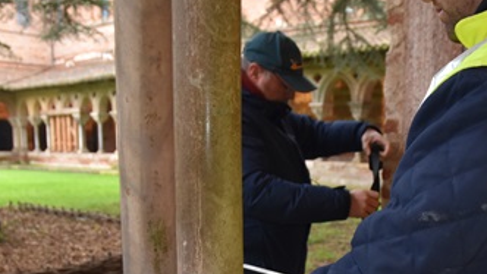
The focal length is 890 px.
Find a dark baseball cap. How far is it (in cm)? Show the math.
Position in the image: (279, 59)
Edge pixels: (253, 37), (316, 88)
Size in pixels = √((316 − 253)² + (88 − 37)²) = 81 px
True size ≈ 21.1 cm
Depth = focal length × true size ÷ size in pixels = 890 × 21.1 ÷ 81 = 231.8 cm
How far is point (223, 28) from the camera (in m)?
1.686
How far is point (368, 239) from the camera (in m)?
1.191
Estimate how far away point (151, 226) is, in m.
1.906
